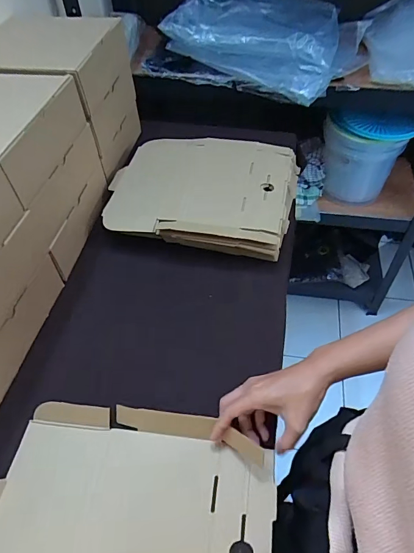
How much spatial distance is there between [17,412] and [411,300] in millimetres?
1437

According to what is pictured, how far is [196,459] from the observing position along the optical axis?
440 millimetres

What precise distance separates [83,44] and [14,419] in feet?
2.200

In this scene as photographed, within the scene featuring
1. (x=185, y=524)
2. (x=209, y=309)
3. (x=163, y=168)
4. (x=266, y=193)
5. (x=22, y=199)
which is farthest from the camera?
(x=163, y=168)

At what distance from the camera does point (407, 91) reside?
836 mm

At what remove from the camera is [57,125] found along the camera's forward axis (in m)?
0.539

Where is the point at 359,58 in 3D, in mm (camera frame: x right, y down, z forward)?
(355, -506, 891)

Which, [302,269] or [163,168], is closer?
[163,168]

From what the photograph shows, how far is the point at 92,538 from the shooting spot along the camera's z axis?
1.311 feet

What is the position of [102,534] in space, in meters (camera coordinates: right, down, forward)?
(-0.105, 0.259, 0.401)

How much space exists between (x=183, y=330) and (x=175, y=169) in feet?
1.033

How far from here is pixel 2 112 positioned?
2.007ft

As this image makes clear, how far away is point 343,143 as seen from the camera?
993 mm

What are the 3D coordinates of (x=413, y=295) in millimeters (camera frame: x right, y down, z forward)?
(794, 73, 1485)

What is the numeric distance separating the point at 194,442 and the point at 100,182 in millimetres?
445

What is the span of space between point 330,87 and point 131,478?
2.711 ft

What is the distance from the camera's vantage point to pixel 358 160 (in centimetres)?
100.9

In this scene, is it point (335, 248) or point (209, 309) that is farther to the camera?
point (335, 248)

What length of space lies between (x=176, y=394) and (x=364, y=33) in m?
0.936

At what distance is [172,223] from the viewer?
0.606 metres

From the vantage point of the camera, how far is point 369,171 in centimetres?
101.5

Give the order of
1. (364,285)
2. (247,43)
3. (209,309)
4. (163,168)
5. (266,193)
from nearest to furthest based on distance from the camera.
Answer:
(209,309)
(266,193)
(163,168)
(247,43)
(364,285)

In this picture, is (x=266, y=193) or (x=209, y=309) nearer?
(x=209, y=309)
